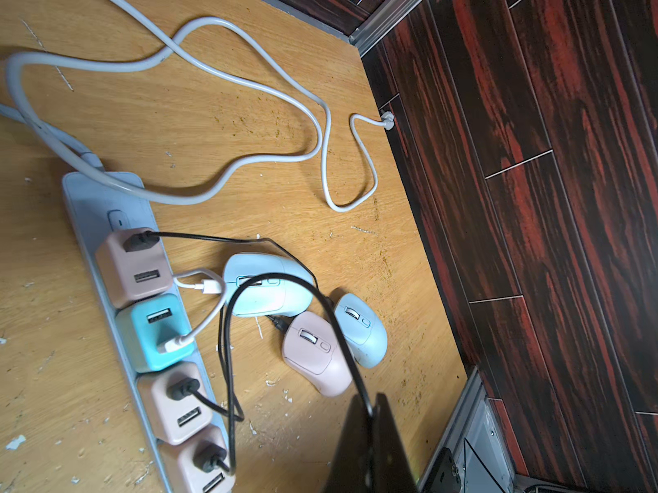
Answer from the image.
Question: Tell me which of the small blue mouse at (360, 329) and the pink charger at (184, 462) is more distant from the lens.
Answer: the small blue mouse

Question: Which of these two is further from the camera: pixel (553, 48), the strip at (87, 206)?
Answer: pixel (553, 48)

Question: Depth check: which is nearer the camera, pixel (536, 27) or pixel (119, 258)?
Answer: pixel (119, 258)

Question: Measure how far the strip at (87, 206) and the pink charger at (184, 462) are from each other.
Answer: 0.168 m

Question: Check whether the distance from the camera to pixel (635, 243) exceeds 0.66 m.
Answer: nope

